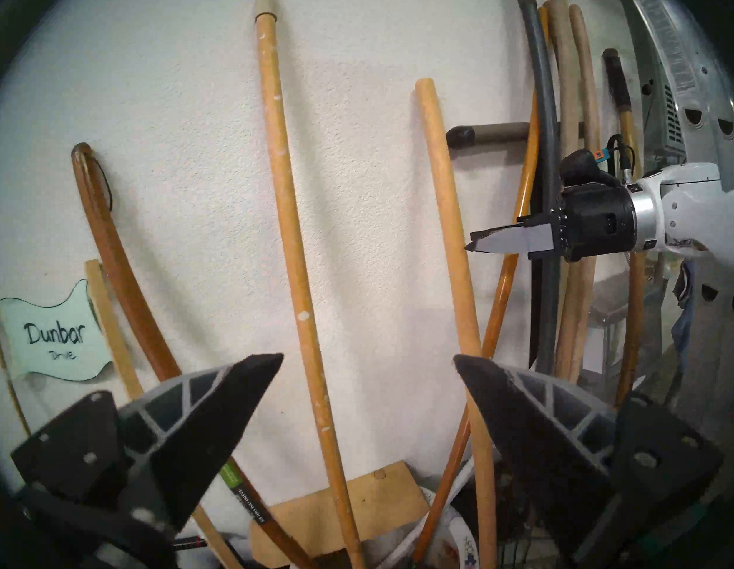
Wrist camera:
Give me the depth of point (173,139). Use centimeters. No need to be exact. Digits only.
=> 34
Give me the depth of the flecked stick at (287,220). Use centimeters. No need to be exact. Digits only.
=> 33
Give me the depth of point (502,414). Use centimeters. No need to be exact. Digits only.
=> 8
Give me the depth of point (239,39). Use centimeters. No need to be exact. Digits only.
=> 33
Give me the depth of point (368,153). Use centimeters. No need to be exact. Digits only.
=> 43
Give me the depth of point (621,314). Use centimeters. No need to be exact. Digits only.
=> 60
How far is point (349,19) away from the flecked stick at (287,220) in centimeters? No need to be exact. Digits only.
=> 32
distance camera point (350,141)
Use centimeters. No need to be exact. Digits only.
=> 42
